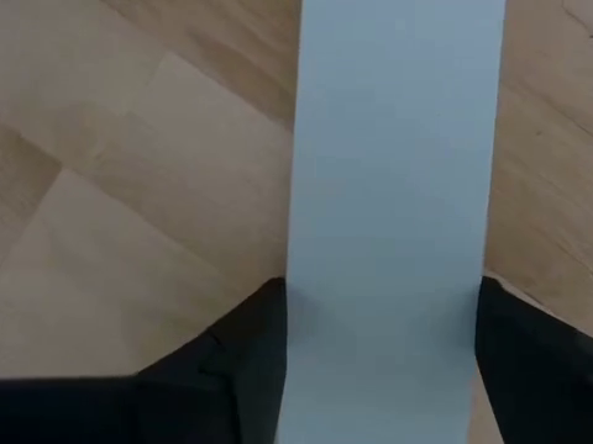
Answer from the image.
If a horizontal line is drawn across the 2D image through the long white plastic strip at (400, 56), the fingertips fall below it.
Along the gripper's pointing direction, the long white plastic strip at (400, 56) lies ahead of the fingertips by 1.1 centimetres.
